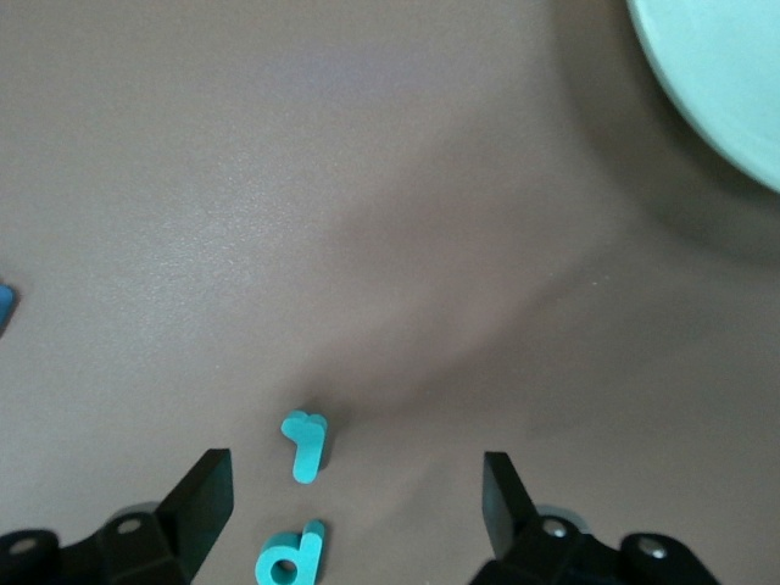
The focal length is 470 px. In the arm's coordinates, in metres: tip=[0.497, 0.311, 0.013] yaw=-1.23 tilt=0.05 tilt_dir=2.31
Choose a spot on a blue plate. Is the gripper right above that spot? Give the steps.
Blue plate: at (713, 49)
Spot straight below the gripper: (367, 438)
Gap right in the picture ≈ 0.117 m
Gap up in the picture ≈ 0.138 m
Picture right, in the arm's axes = (cos(yaw), sin(yaw)) = (cos(-1.23), sin(-1.23)) = (0.334, -0.942)
Picture up, in the arm's axes = (-sin(yaw), cos(yaw)) = (0.942, 0.334)
Move = gap right × picture right + gap up × picture up = 0.117 × (0.334, -0.942) + 0.138 × (0.942, 0.334) = (0.169, -0.064) m
New position = tip + move = (0.497, 0.311) + (0.169, -0.064) = (0.666, 0.247) m
Length of the move = √(0.169² + (-0.064)²) = 0.181 m
Lined up (within 0.02 m)? 0.181 ≥ 0.02, so no
